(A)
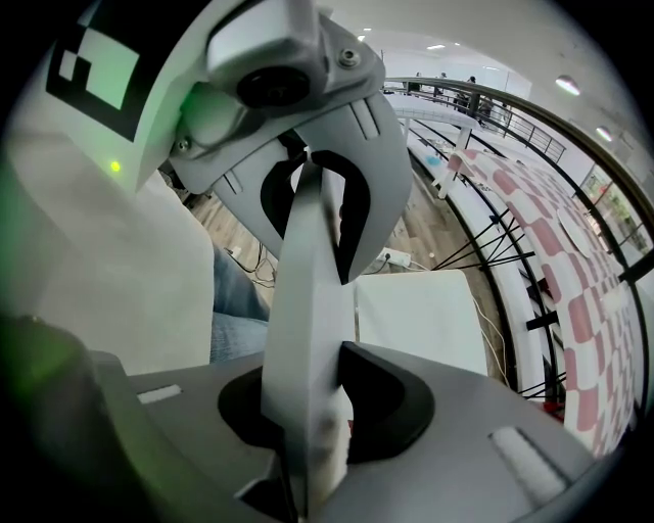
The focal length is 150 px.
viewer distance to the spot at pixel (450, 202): 1088 mm
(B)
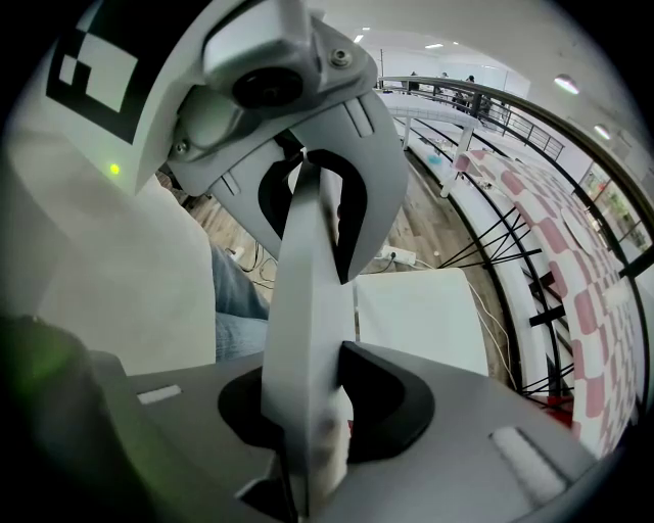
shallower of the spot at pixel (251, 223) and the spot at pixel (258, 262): the spot at pixel (251, 223)
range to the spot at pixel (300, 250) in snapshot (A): 77 mm
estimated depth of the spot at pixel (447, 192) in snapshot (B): 1107 mm
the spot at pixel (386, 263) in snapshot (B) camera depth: 940 mm
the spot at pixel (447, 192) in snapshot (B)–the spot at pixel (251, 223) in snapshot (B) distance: 1647 mm
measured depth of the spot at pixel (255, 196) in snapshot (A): 71 mm
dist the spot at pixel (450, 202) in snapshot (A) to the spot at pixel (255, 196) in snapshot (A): 1595 mm
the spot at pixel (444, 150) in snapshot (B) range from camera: 1172 mm
